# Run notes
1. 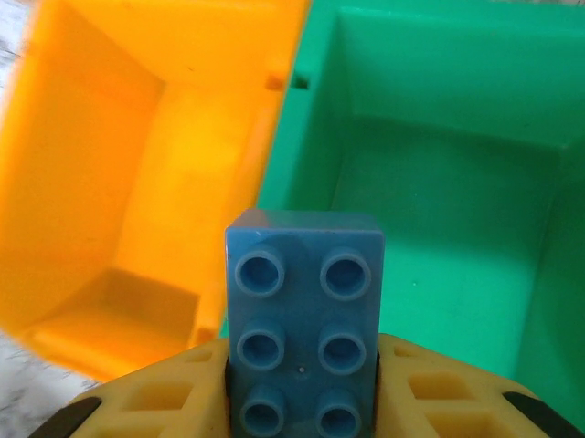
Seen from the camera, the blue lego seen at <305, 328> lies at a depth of 6.9 cm.
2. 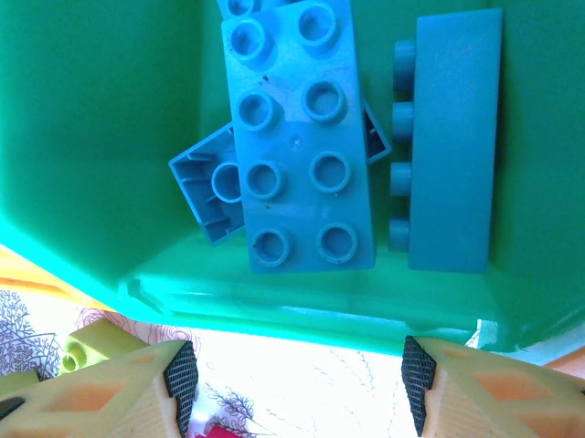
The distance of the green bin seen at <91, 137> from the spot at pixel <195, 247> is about 4.8 cm.
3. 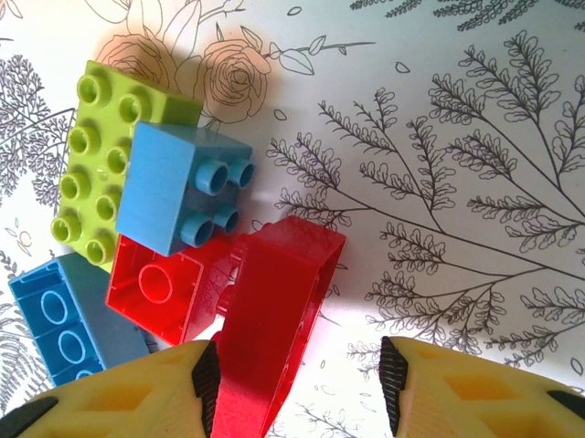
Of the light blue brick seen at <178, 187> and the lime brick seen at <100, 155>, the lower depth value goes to the light blue brick.
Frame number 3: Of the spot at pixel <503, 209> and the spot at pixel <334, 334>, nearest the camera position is the spot at pixel <503, 209>.
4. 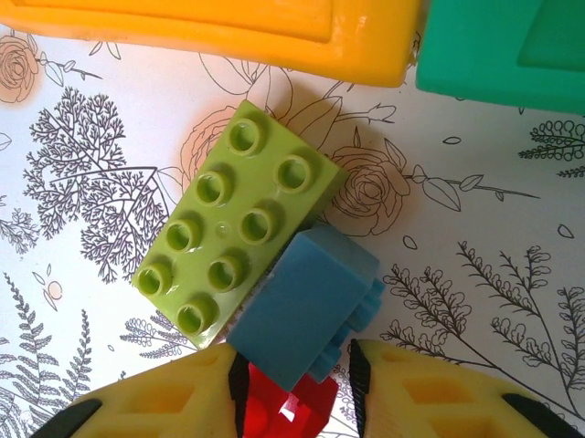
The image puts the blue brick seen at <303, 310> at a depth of 8.0 cm.
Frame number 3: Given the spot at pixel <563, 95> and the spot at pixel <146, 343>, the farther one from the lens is the spot at pixel <146, 343>.
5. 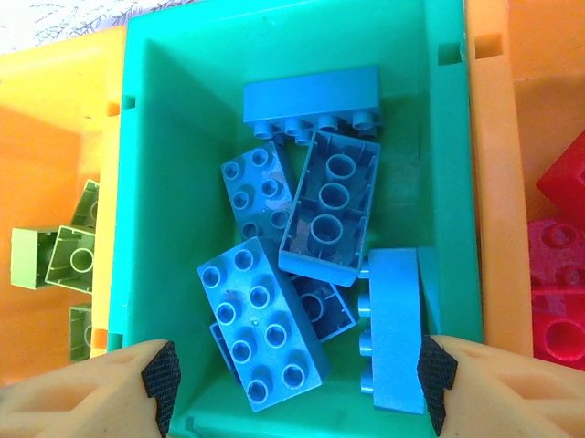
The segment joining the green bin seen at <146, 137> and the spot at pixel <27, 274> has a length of 11.7 cm.
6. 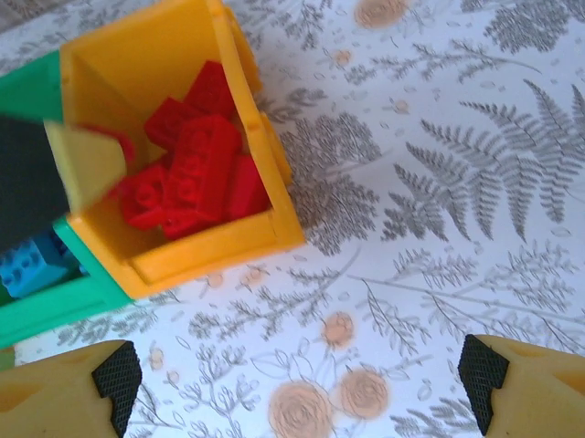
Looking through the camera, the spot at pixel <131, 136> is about 28.0 cm away.
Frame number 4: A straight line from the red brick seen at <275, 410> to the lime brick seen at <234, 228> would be 5.0 cm long.
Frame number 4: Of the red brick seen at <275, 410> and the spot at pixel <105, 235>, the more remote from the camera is the spot at pixel <105, 235>.
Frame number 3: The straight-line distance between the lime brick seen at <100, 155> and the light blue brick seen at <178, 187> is 4.2 cm.
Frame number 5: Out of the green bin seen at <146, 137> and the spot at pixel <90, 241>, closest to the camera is the green bin seen at <146, 137>.
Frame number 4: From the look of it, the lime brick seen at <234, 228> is 9.4 cm from the camera.
